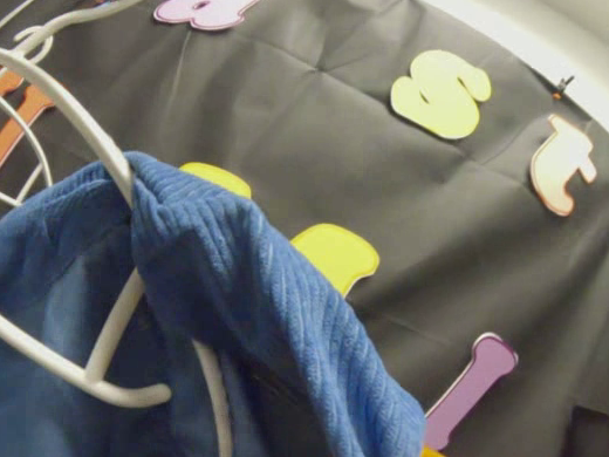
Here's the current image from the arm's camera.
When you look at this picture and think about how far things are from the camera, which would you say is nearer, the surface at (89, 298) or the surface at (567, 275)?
the surface at (89, 298)
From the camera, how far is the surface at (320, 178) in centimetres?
58.5 centimetres
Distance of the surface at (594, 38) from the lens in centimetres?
130.5 centimetres
